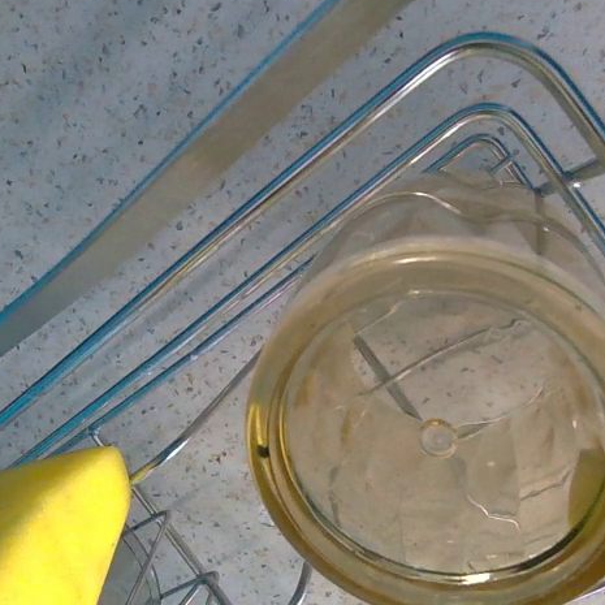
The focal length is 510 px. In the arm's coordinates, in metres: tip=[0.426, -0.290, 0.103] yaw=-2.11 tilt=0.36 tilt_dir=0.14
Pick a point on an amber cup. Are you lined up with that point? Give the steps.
Amber cup: at (446, 435)
Going straight down, the gripper lands at: (360, 478)
Gap right in the image ≈ 0.016 m
Gap up in the image ≈ 0.018 m
Image right, in the arm's axes = (cos(yaw), sin(yaw)) = (cos(-2.11), sin(-2.11)) = (-0.513, -0.858)
Image up, in the arm's axes = (-sin(yaw), cos(yaw)) = (0.858, -0.513)
Move = gap right · image right + gap up · image up = 0.016 · (-0.513, -0.858) + 0.018 · (0.858, -0.513) = (0.007, -0.023) m
Goal = tip + move = (0.426, -0.290) + (0.007, -0.023) = (0.433, -0.313) m
Length of the move = √(0.007² + (-0.023)²) = 0.024 m
Lined up (within 0.02 m)? 0.024 ≥ 0.02, so no
